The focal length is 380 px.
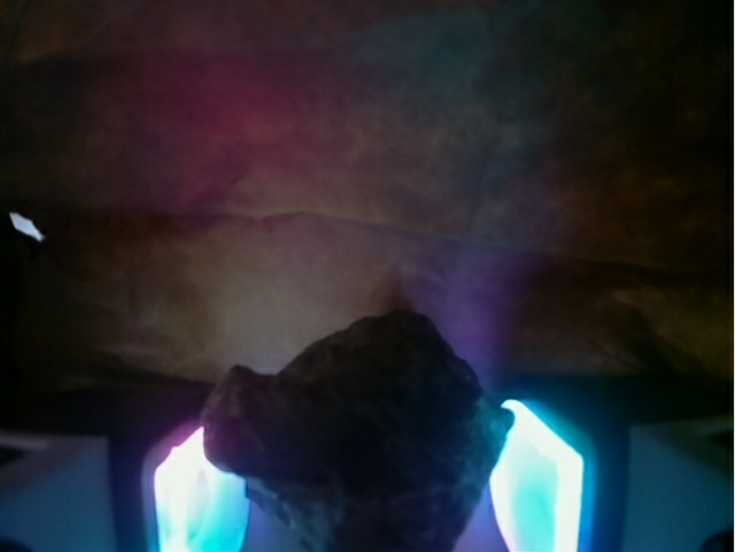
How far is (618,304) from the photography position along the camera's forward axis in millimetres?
56

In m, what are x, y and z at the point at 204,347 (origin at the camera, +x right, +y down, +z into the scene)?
(-0.023, 0.011, 0.061)

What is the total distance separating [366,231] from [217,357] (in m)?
0.03

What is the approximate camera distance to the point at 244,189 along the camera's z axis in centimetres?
5.5

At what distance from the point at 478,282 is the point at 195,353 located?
46 millimetres

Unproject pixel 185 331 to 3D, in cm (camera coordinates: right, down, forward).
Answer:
(-2.6, 0.8, 6.0)

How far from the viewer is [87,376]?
2.39 inches

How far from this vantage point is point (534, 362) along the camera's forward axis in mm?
59

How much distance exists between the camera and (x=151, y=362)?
6.0 centimetres

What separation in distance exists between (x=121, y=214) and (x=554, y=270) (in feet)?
0.22

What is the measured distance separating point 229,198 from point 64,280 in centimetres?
3.1

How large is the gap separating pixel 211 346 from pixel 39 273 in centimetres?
3.0

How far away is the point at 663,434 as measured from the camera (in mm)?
40

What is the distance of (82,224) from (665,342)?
0.304 ft

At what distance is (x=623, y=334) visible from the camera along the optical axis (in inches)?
2.24

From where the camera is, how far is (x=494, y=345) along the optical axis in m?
0.06

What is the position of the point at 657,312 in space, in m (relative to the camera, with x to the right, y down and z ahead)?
(0.047, 0.005, 0.055)

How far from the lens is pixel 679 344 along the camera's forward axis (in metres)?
0.05
